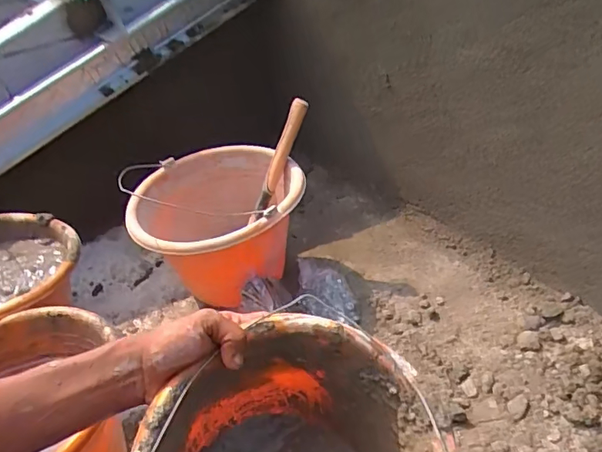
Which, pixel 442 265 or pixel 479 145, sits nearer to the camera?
pixel 479 145

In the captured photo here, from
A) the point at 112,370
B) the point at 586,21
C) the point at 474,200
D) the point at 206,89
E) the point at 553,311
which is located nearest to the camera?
the point at 112,370

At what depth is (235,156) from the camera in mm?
812

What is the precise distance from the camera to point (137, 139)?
914mm

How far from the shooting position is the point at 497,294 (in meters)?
0.731

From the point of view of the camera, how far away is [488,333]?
675 mm

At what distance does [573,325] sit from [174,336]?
54.1cm

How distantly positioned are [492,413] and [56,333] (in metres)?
0.524

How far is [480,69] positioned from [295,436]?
50.3 cm

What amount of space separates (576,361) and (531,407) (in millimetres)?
94

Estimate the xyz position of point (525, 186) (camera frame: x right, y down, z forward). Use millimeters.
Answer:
(303, -54, 675)

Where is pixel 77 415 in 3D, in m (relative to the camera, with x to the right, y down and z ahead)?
(-0.170, 0.144, 0.379)

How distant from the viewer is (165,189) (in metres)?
0.806

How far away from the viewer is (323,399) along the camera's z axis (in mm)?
517

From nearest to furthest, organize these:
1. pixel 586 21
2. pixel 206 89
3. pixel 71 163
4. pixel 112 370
pixel 112 370
pixel 586 21
pixel 71 163
pixel 206 89

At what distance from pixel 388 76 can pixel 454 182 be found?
7.65 inches

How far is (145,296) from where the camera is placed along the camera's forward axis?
0.821m

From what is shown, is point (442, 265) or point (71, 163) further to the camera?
point (71, 163)

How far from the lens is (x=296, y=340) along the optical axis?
1.457ft

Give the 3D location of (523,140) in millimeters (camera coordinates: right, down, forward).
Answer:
(288, -110, 644)

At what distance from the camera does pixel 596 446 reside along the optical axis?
54.1 cm

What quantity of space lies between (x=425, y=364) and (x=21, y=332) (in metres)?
0.504
